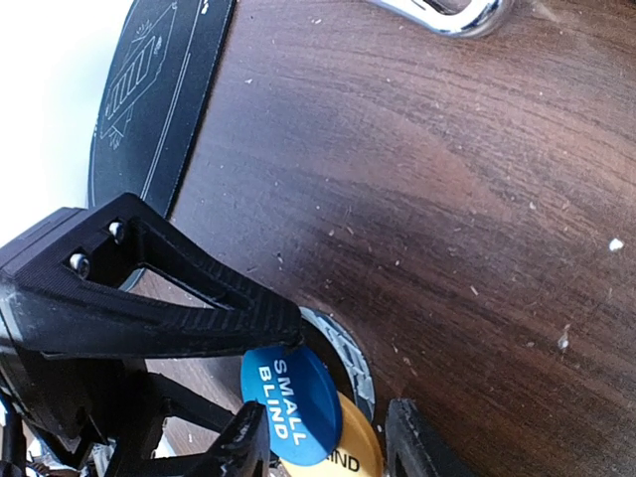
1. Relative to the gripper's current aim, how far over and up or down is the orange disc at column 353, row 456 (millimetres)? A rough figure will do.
8 millimetres right, 9 millimetres down
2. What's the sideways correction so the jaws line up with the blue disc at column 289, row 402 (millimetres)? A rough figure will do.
12 millimetres left
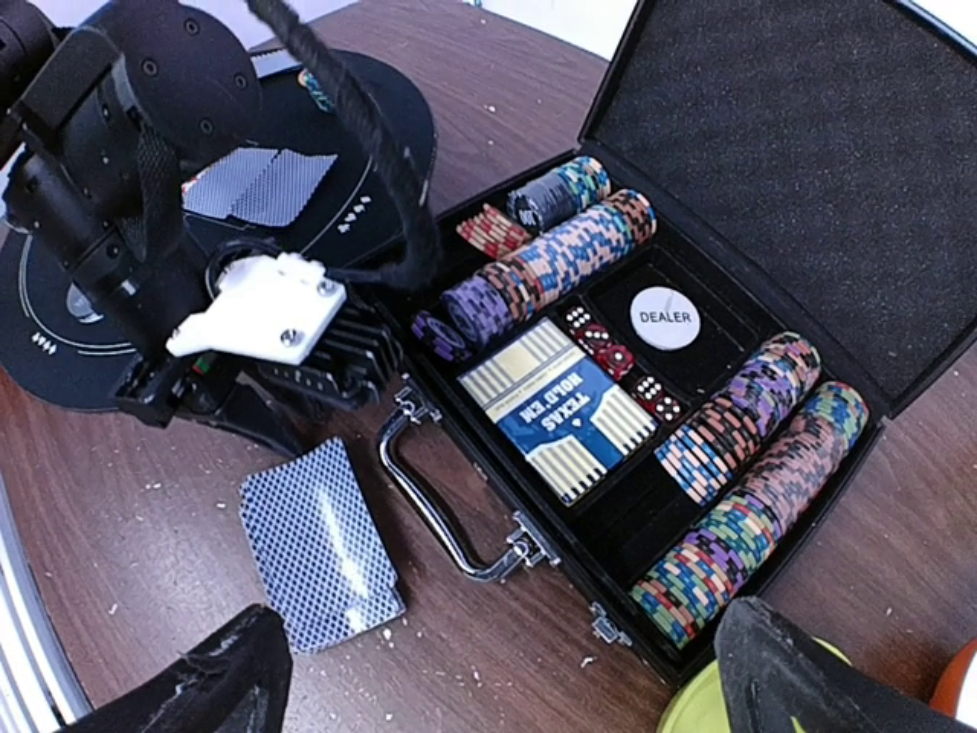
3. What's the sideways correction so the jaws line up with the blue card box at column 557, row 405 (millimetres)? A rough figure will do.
31 millimetres right
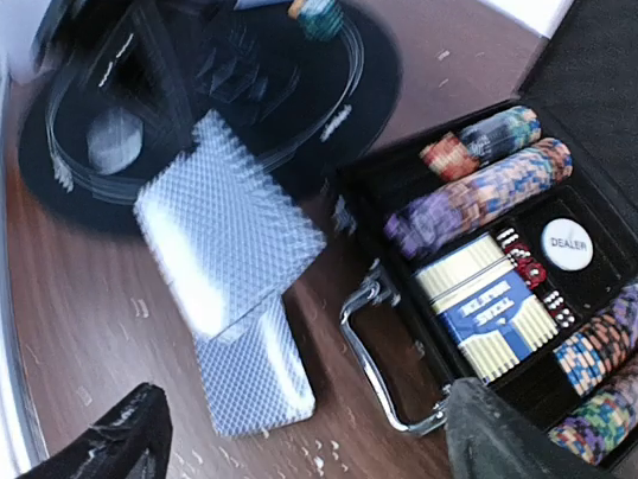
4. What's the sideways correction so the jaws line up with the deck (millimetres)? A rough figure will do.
31 millimetres left
